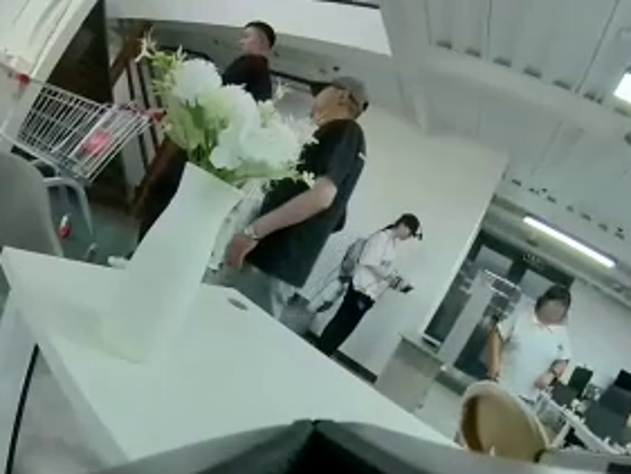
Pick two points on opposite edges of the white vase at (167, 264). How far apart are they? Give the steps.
Actual size ≈ 8.0 cm
Edges: (136, 251), (200, 279)
Size in the image = √((200 - 136)² + (279 - 251)²) = 70 px
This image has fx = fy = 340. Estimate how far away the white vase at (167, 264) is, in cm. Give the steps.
Depth = focal length × actual size / size in the image = 340 × 8.0 / 70 = 38.9 cm
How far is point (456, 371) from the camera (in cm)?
473.0
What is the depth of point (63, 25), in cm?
190.1
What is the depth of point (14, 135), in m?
1.97
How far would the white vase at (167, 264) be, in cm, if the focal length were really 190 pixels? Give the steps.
Depth = focal length × actual size / size in the image = 190 × 8.0 / 70 = 21.7 cm
